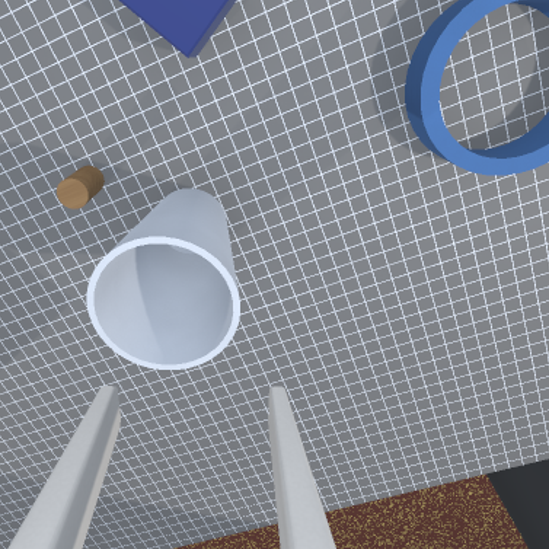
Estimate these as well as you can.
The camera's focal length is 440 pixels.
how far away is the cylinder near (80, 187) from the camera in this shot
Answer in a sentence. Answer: The camera is 23 centimeters from the cylinder near (80, 187).
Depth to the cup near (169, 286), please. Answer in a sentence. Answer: I'd say 25 centimeters.
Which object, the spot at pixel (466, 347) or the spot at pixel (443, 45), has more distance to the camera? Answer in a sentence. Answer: I think the spot at pixel (466, 347).
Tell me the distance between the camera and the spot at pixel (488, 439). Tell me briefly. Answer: 37 centimeters from the camera.
